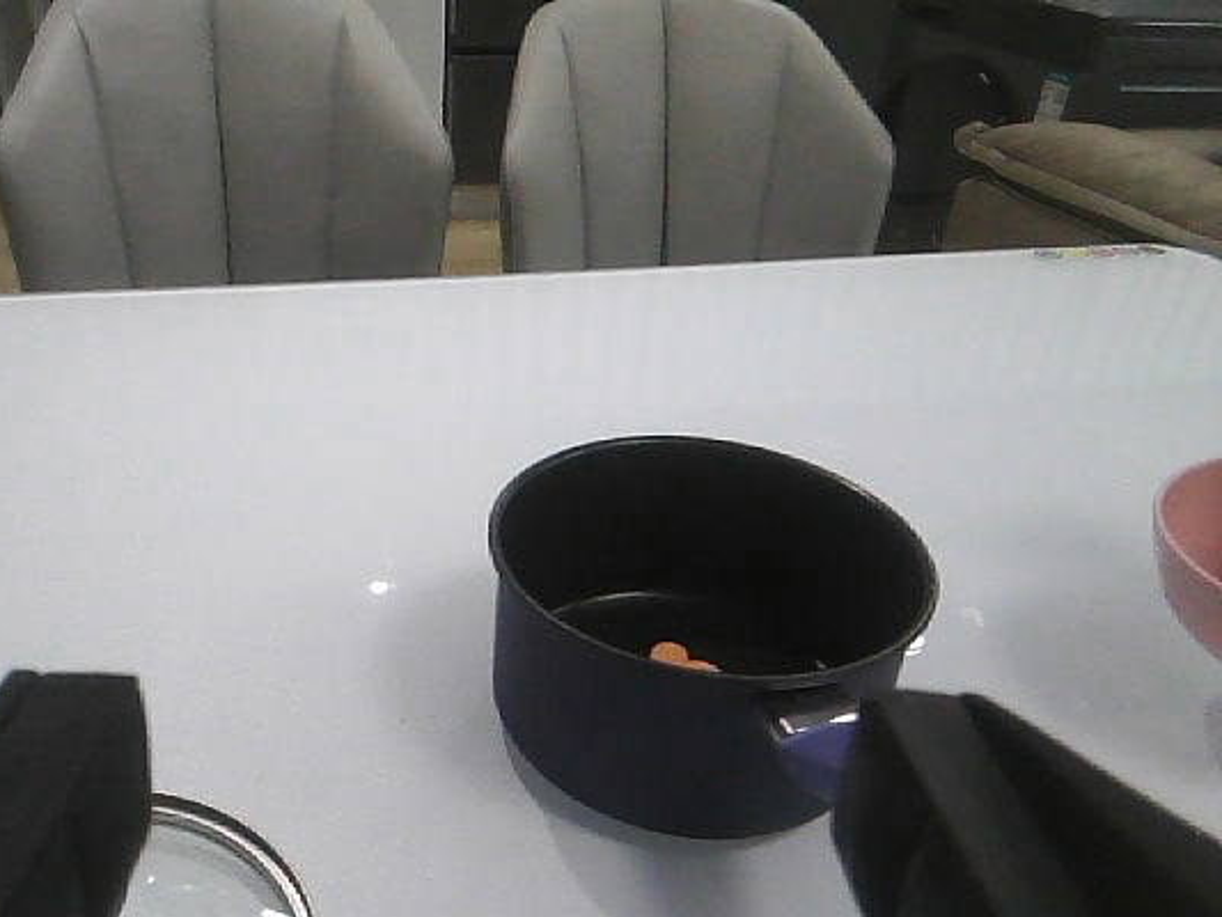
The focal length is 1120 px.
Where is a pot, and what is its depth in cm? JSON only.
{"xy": [741, 555], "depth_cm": 50.7}
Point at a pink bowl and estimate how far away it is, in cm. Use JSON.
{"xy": [1188, 503], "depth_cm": 47.4}
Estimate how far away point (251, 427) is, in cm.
68.6
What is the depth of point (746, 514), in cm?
49.6
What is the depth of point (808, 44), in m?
1.337
